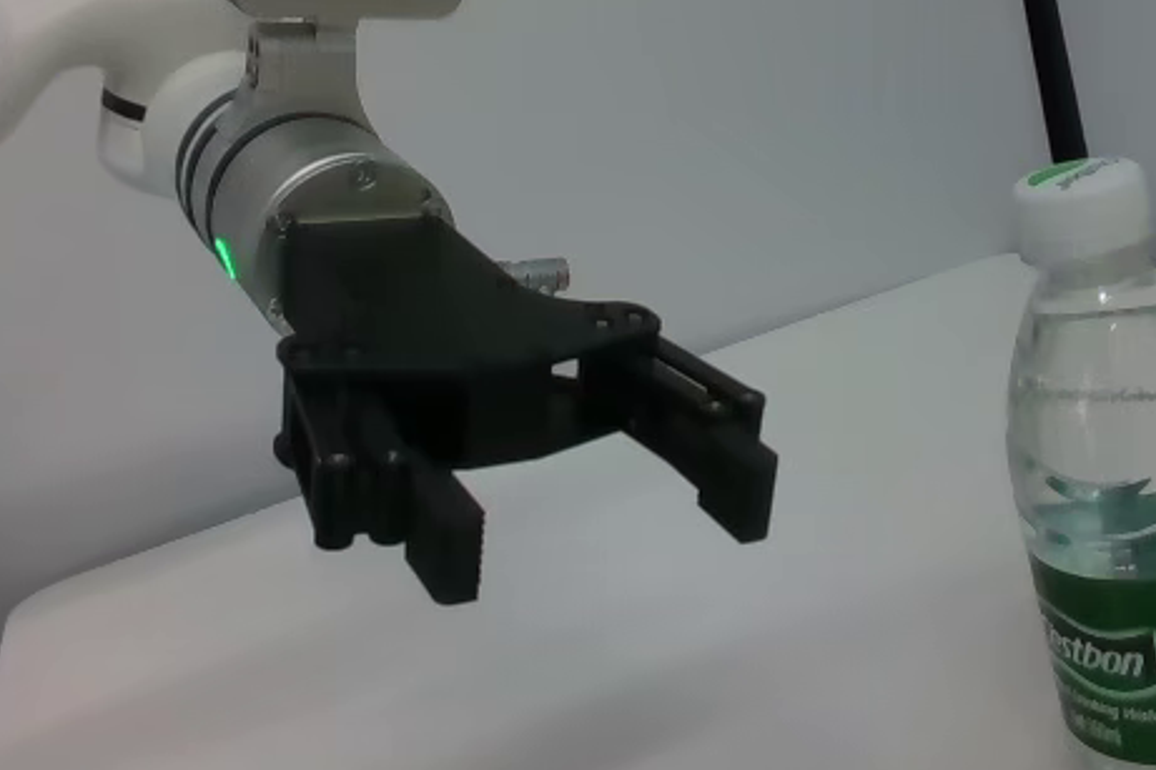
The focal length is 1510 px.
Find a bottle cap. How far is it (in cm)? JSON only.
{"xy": [1084, 209], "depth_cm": 36.1}
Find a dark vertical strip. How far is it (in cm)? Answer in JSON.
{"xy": [1066, 134], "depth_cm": 91.6}
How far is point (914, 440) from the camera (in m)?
0.69
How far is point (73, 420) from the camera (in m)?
0.77
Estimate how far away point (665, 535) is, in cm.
65.2
